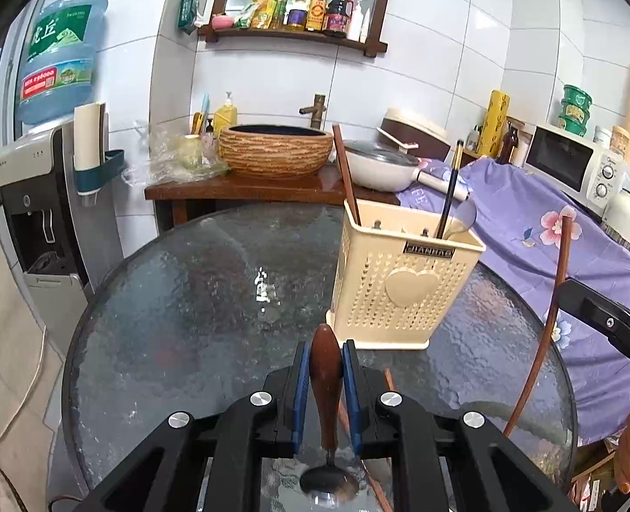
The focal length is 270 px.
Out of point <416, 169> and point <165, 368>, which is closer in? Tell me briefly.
Looks like point <165, 368>.
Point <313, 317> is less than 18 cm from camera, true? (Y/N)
N.
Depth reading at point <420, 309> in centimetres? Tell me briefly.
It's roughly 27.5 cm from the lens.
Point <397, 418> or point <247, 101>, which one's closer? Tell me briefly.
Point <397, 418> is nearer.
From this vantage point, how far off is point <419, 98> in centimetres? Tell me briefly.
The camera is 104.5 cm from point <419, 98>.
